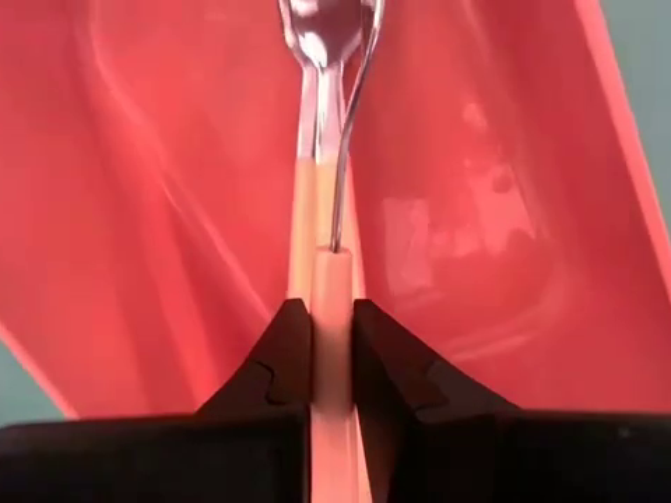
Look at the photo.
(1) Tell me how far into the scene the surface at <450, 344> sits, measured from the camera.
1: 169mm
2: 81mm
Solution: 1
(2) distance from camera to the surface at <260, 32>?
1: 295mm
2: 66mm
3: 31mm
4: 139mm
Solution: 4
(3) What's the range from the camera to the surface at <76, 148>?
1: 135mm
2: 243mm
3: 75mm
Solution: 1
